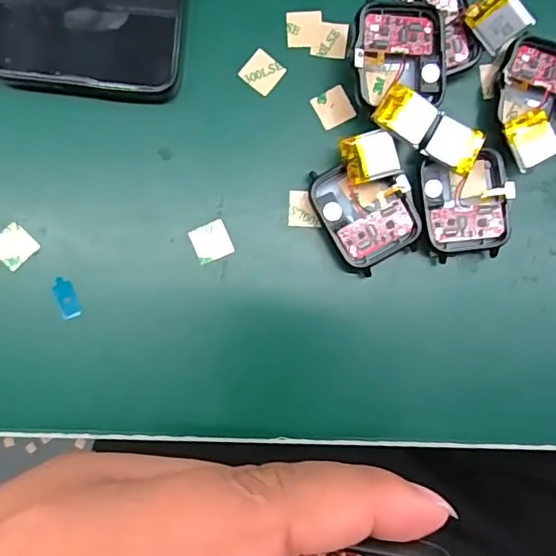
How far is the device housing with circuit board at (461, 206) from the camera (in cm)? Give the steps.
Endpoints: (491, 148), (491, 258)
Real size ≈ 4.7 cm
Size in pixels = 258 − 148 = 110 px
Focal length ≈ 550 px
Depth = focal length × real size ÷ size in pixels = 550 × 4.7 ÷ 110 = 23.5 cm
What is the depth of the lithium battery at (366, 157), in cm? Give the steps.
Endpoints: (343, 163), (396, 148)
Real size ≈ 2.2 cm
Size in pixels = √((396 − 343)² + (163 − 148)²) = 55 px
Depth = focal length × real size ÷ size in pixels = 550 × 2.2 ÷ 55 = 22.0 cm
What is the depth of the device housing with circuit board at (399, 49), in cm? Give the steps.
Endpoints: (372, 1), (372, 110)
Real size ≈ 4.5 cm
Size in pixels = 110 − 1 = 109 px
Depth = focal length × real size ÷ size in pixels = 550 × 4.5 ÷ 109 = 22.7 cm
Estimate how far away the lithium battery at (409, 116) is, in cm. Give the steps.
Endpoints: (382, 98), (430, 129)
Real size ≈ 2.2 cm
Size in pixels = √((430 − 382)² + (129 − 98)²) = 57 px
Depth = focal length × real size ÷ size in pixels = 550 × 2.2 ÷ 57 = 21.2 cm
